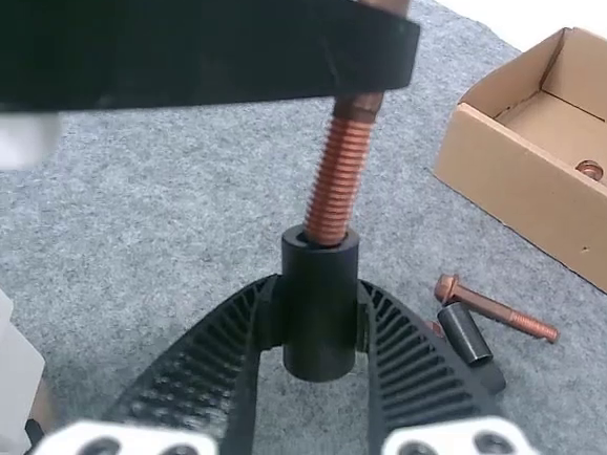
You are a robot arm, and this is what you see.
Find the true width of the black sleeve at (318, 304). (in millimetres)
Somewhere near 22 millimetres.
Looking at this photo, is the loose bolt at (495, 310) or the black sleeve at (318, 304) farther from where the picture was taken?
The loose bolt, it's more distant.
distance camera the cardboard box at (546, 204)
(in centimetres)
The depth is 30.8 centimetres.
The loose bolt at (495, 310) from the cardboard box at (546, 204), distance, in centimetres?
Close to 7.9 centimetres.
